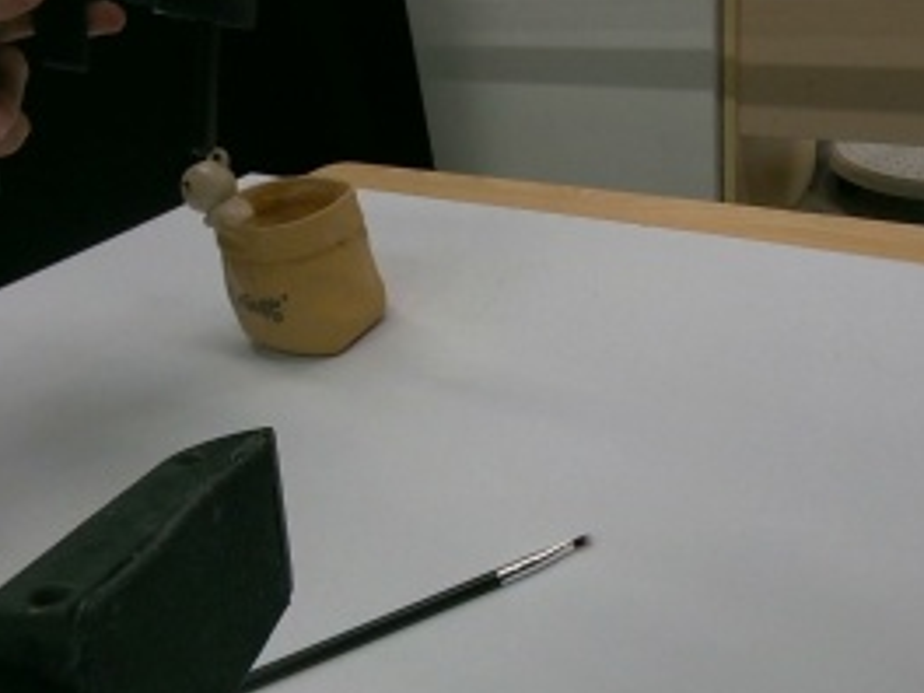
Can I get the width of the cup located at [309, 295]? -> 7.8 cm
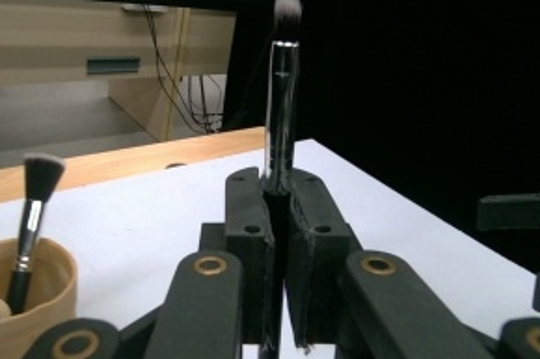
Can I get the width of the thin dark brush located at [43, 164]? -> 2.0 cm
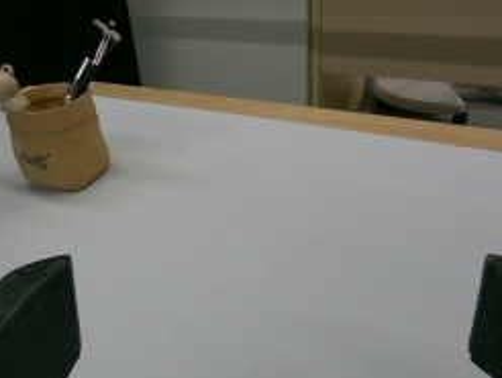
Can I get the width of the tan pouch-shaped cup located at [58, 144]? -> 7.9 cm
